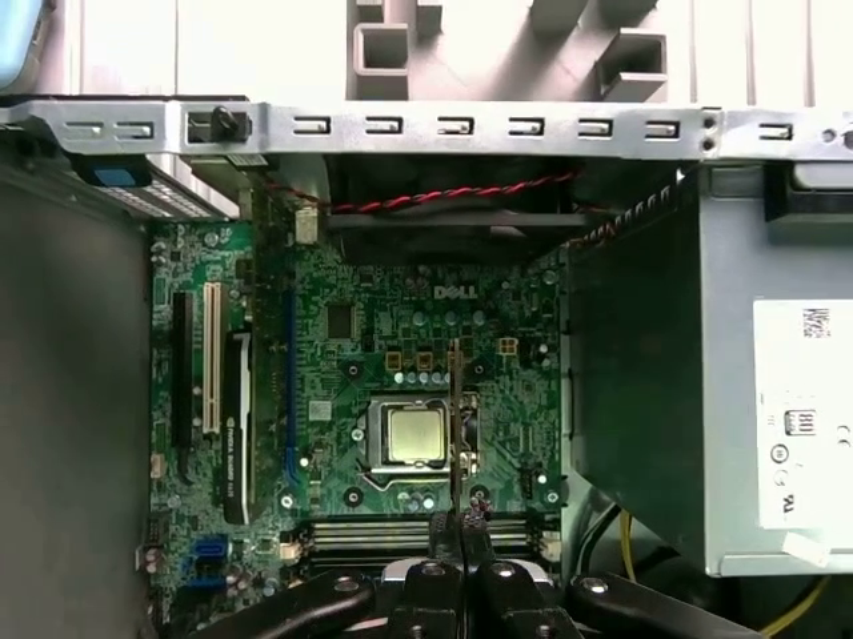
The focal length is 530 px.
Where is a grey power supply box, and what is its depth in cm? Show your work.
Pixel: (712, 309)
Edge pixels: (711, 168), (711, 574)
Apparent span = 574 - 168 = 406 px
Physical span ~ 13.8 cm
Depth = focal length * physical span / apparent span = 530 * 13.8 / 406 = 18.0 cm
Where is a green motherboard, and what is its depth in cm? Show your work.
Pixel: (321, 422)
Edge pixels: (152, 403), (560, 403)
Apparent span = 560 - 152 = 408 px
Physical span ~ 24.3 cm
Depth = focal length * physical span / apparent span = 530 * 24.3 / 408 = 31.6 cm
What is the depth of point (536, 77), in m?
0.33
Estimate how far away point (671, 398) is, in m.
0.20
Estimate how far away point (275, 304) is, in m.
0.28
